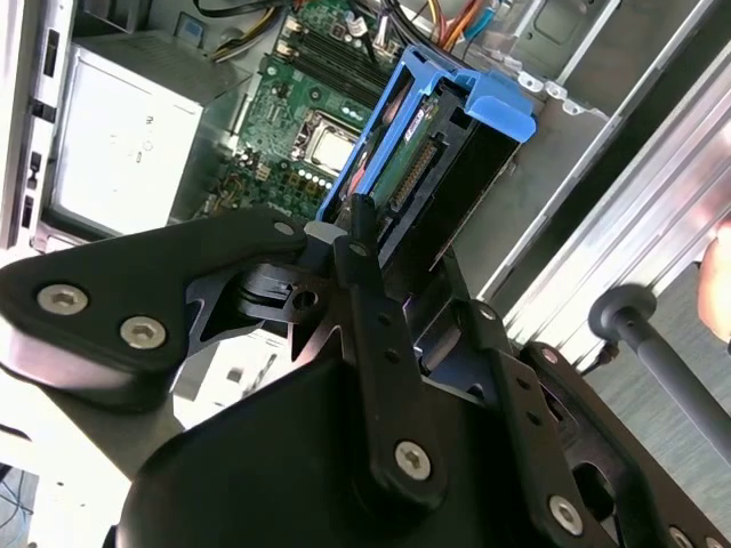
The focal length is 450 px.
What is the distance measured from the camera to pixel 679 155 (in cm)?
46.2

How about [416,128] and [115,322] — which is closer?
[115,322]

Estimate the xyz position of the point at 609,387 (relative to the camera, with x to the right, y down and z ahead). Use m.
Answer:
(0.991, 0.470, 1.815)

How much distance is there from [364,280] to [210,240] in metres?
0.04

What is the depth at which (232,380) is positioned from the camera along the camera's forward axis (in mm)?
594

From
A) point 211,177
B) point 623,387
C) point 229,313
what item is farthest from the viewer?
point 623,387

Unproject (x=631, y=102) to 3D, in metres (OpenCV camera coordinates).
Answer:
(0.163, -0.104, 0.274)

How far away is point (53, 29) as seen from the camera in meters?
0.25

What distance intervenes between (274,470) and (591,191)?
298 millimetres

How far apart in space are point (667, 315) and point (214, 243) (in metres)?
1.95

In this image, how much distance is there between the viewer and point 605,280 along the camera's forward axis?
536 mm

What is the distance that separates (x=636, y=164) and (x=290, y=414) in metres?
0.51

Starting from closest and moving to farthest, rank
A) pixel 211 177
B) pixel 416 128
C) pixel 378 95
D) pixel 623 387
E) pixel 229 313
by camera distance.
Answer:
1. pixel 229 313
2. pixel 416 128
3. pixel 378 95
4. pixel 211 177
5. pixel 623 387

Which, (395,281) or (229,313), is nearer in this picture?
(229,313)

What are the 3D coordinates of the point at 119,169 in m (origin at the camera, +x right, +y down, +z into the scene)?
(-0.167, -0.069, 0.305)

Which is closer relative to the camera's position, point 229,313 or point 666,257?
point 229,313

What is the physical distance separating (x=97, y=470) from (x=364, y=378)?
41 millimetres

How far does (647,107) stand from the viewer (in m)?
0.27

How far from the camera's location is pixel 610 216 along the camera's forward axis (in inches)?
19.50

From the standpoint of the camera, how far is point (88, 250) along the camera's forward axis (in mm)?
76

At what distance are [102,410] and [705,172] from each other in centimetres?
58.2

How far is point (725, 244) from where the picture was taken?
0.50 meters

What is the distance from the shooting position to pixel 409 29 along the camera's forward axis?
332 mm
